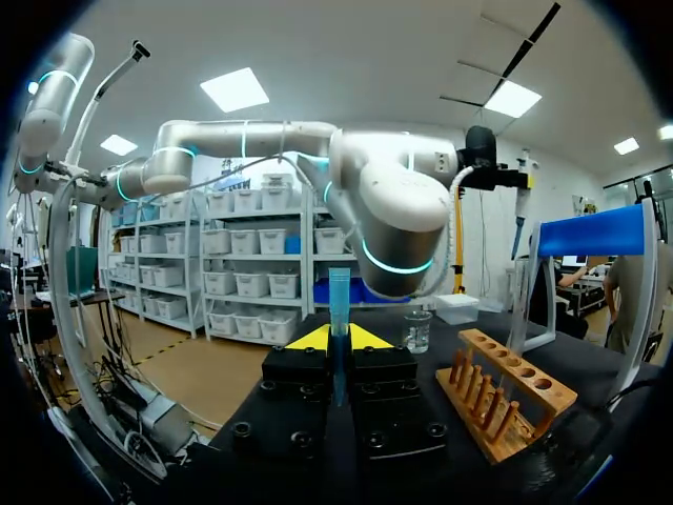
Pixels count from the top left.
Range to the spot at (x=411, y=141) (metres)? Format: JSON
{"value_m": 0.28}
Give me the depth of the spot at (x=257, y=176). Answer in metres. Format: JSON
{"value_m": 2.55}
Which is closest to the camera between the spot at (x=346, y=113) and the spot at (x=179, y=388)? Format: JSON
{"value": "spot at (x=179, y=388)"}
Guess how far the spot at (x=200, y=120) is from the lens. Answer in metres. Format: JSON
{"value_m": 2.07}
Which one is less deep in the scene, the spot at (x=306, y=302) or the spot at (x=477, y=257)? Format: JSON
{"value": "spot at (x=306, y=302)"}
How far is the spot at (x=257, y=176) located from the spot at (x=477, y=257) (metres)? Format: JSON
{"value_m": 2.90}
